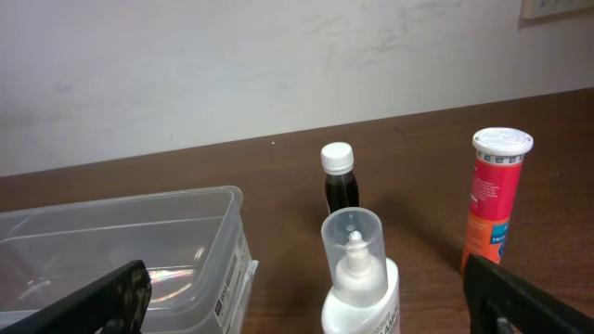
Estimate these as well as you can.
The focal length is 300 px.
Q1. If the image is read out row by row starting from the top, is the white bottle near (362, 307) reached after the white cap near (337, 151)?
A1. Yes

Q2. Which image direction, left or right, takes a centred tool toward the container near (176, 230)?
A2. Left

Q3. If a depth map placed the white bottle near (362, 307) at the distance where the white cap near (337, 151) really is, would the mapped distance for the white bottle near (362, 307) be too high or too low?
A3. Too high

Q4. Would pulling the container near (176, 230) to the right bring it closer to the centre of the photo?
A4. Yes

